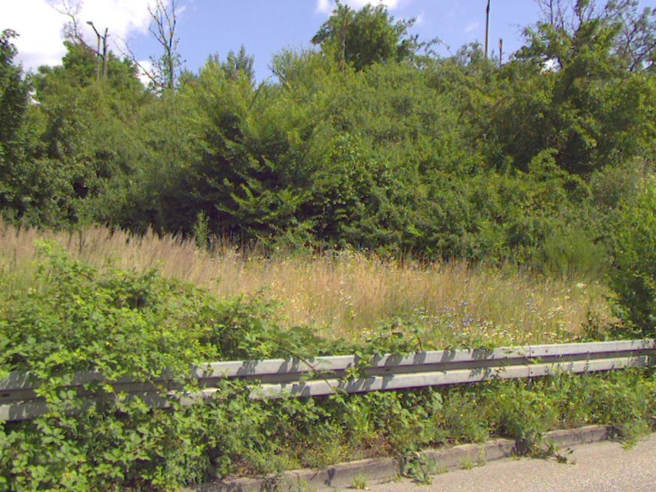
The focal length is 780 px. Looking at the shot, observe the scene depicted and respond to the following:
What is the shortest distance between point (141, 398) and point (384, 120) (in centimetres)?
2087

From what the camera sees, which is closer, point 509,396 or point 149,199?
point 509,396

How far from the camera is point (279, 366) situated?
6.10 m

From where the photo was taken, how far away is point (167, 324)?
20.6 ft

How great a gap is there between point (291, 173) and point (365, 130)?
19.5 ft

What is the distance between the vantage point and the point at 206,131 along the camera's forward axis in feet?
73.9

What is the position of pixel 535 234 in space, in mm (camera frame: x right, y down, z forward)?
(4937, -267, 19218)

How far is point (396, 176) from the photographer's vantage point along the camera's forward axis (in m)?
22.1

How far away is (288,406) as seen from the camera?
6200mm

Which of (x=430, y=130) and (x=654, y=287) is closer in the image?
(x=654, y=287)

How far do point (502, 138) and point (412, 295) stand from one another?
13699 millimetres

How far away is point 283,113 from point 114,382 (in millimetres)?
15977

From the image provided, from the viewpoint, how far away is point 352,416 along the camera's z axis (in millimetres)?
6258

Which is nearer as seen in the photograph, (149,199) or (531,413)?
(531,413)

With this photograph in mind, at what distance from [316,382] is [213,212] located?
1588 centimetres

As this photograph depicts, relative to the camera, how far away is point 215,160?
22.4m

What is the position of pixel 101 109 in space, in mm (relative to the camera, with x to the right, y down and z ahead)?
(-8853, -5126, 29759)

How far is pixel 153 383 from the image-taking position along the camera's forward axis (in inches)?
199

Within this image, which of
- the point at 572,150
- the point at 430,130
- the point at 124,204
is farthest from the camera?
the point at 430,130

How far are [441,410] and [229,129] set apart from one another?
1549cm

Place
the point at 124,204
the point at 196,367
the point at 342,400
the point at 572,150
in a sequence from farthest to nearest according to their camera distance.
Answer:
the point at 572,150
the point at 124,204
the point at 342,400
the point at 196,367

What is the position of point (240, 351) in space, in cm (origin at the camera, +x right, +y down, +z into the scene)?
(-77, 89, 670)

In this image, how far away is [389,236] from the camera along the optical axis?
20.4 meters
